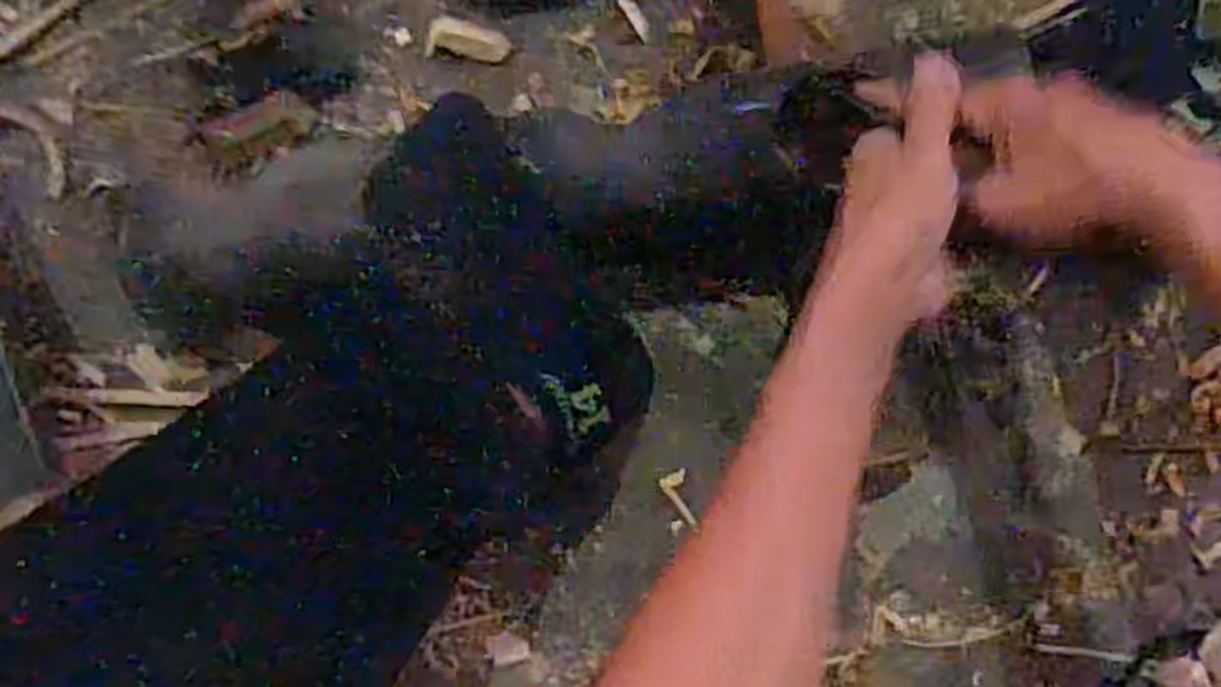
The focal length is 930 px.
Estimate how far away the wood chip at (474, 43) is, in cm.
53.8
